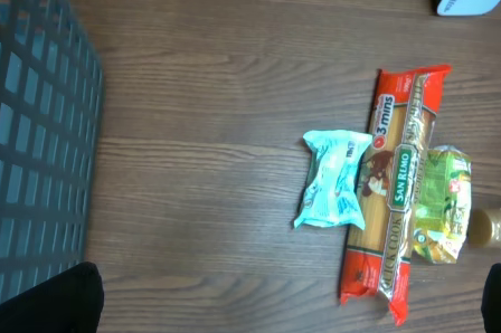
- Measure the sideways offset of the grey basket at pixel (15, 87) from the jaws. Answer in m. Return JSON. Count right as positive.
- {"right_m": -0.195}
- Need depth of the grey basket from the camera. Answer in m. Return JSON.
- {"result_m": 0.256}
